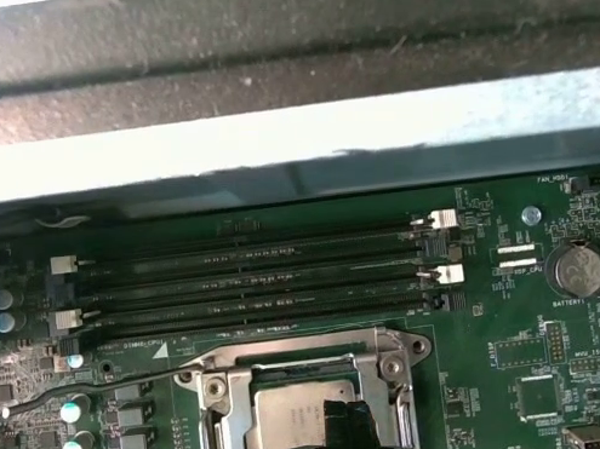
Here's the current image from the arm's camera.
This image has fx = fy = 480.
Prompt: For this image, determine the depth of the point at column 310, row 243.
1. 0.11 m
2. 0.19 m
Response: 2

Prompt: For this image, determine the depth of the round silver coin battery at column 573, row 270.
1. 0.58 m
2. 0.18 m
3. 0.33 m
Response: 2

Prompt: For this image, determine the depth of the point at column 295, row 212.
1. 0.12 m
2. 0.19 m
3. 0.08 m
Response: 2

Prompt: For this image, determine the depth of the point at column 218, row 209.
1. 0.05 m
2. 0.03 m
3. 0.10 m
4. 0.20 m
Response: 4

Prompt: For this image, determine the depth of the point at column 281, row 375.
1. 0.11 m
2. 0.07 m
3. 0.19 m
4. 0.04 m
Response: 3

Prompt: For this image, determine the depth of the point at column 236, row 343.
1. 0.09 m
2. 0.19 m
Response: 2

Prompt: Could you estimate how far the point at column 156, row 0 is from the camera?
1. 0.12 m
2. 0.07 m
3. 0.05 m
Response: 3

